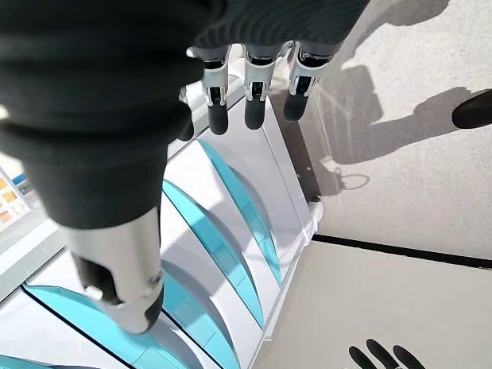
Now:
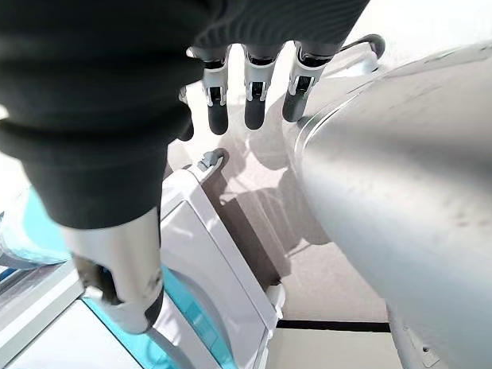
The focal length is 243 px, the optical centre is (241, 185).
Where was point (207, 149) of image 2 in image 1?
hidden
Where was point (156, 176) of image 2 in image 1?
on the gripper
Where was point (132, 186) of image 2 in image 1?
on the gripper
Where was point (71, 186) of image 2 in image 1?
on the gripper
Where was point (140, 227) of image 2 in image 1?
on the gripper
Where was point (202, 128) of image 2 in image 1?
hidden
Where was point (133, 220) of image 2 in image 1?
on the gripper
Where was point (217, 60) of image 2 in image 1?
on the gripper
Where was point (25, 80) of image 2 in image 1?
on the gripper
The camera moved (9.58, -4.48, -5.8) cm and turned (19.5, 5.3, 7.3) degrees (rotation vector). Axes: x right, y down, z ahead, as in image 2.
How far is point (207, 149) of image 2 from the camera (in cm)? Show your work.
Match in image 1: hidden, so can't triangulate
Depth: about 84.1 cm
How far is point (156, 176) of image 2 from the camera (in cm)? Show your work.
Match in image 1: it moves with the camera, so can't triangulate
Depth: about 6.2 cm
